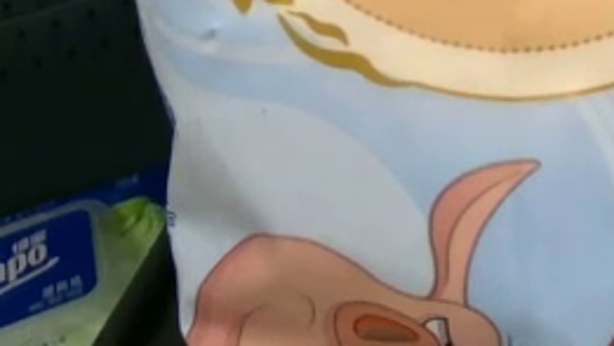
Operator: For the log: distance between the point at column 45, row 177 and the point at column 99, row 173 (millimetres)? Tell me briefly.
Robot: My estimate is 34 millimetres.
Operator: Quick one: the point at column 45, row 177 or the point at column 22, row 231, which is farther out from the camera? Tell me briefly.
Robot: Probably the point at column 45, row 177.
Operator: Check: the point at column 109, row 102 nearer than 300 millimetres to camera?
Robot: No.
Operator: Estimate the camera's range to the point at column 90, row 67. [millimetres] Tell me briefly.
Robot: Around 568 millimetres.
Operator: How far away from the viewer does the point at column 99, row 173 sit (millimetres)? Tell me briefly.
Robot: It's about 495 millimetres away.
